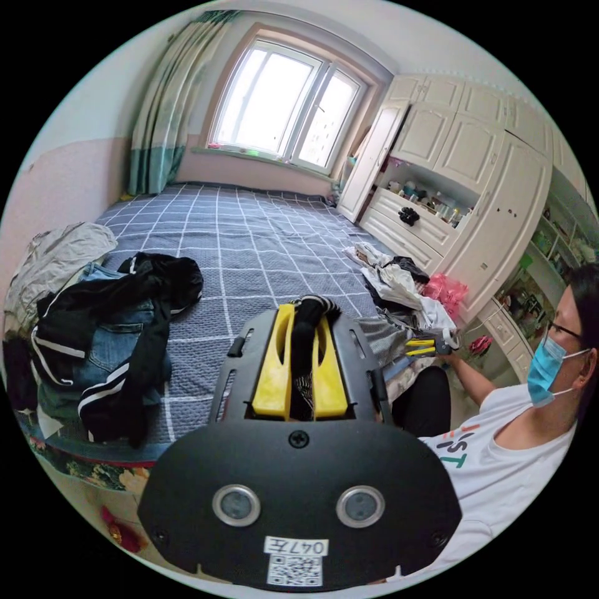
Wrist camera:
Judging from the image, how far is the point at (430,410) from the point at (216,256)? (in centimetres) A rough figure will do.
90 cm
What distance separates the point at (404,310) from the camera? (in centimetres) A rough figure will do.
77 cm
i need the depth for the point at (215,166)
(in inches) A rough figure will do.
43 in
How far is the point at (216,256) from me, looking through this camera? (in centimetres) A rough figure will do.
58 cm
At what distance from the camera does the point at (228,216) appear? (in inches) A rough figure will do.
34 in
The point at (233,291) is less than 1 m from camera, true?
yes
